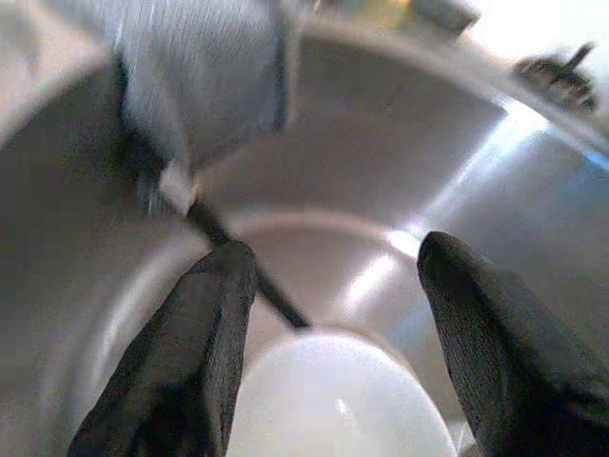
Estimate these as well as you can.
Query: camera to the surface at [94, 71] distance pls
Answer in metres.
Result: That's 0.130 m.
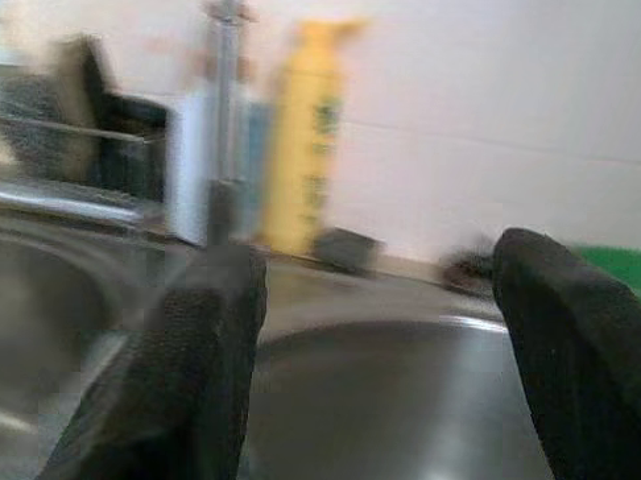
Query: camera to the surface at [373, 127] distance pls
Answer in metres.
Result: That's 0.456 m.
